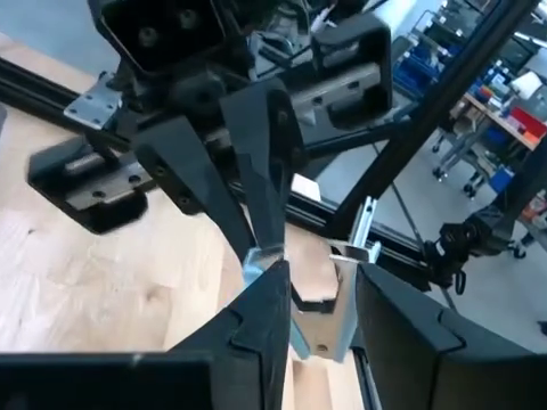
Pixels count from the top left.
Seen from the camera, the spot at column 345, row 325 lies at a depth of 5 in.
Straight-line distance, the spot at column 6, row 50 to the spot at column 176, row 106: 22 in.
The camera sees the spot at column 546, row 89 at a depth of 151 in.
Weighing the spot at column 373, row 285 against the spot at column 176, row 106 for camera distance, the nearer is the spot at column 373, row 285.
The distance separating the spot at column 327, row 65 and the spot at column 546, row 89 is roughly 190 in.
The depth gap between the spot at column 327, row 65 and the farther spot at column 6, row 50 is 15 in.
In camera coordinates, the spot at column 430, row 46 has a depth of 187 in.
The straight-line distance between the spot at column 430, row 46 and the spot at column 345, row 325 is 216 in.
